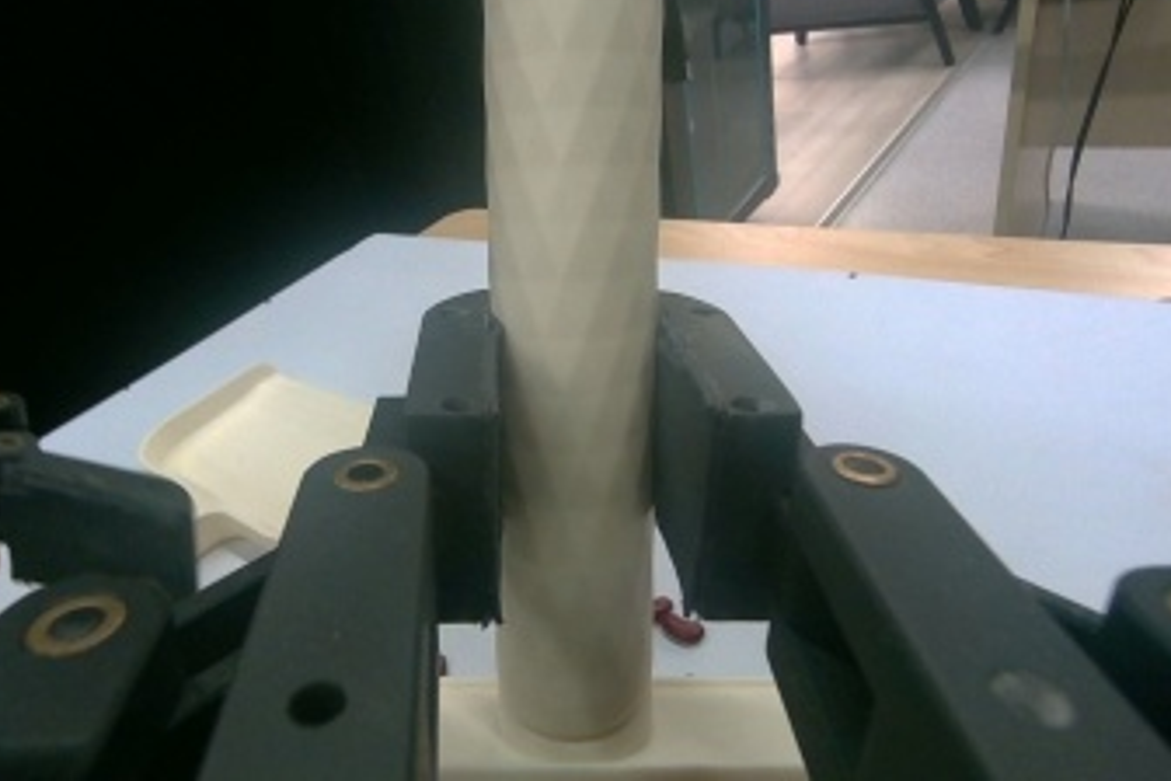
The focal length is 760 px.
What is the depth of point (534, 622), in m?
0.092
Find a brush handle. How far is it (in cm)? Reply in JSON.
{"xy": [569, 294], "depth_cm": 8.7}
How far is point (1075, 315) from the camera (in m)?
0.353
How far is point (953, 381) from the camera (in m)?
0.334
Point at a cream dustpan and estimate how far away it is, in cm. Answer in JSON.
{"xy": [249, 430], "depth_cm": 42.7}
